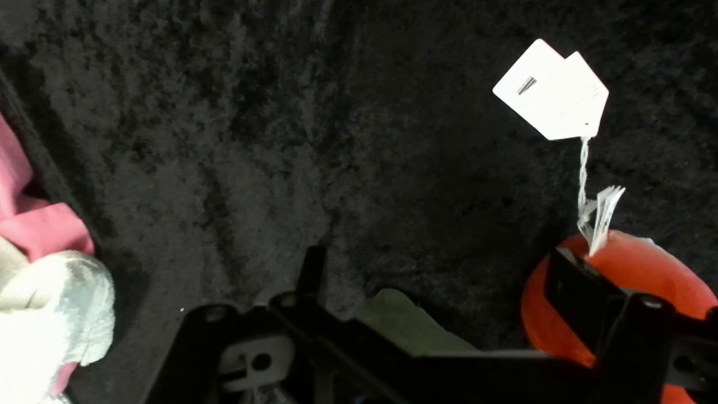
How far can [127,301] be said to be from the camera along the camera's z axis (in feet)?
0.874

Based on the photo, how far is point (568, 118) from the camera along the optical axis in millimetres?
212

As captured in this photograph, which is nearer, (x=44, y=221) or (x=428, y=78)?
(x=428, y=78)

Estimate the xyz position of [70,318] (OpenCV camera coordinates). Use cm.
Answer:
(-15.6, 6.2, 22.2)

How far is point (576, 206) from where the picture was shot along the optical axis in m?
0.220

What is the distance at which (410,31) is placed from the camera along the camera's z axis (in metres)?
0.214

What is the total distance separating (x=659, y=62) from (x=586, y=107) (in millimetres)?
38

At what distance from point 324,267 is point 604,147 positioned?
166mm

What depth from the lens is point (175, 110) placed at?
239 millimetres

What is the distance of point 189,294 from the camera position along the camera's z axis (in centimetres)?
25.9

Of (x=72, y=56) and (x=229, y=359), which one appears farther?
(x=72, y=56)

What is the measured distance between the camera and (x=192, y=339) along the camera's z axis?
97 millimetres

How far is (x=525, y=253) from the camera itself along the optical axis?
228 millimetres

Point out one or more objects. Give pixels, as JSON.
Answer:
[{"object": "toy", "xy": [664, 272]}]

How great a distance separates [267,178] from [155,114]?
2.98 inches

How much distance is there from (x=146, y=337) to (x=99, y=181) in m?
0.105

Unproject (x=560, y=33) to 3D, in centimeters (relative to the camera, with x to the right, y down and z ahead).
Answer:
(9.9, -8.5, 20.6)

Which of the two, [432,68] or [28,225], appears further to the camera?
[28,225]
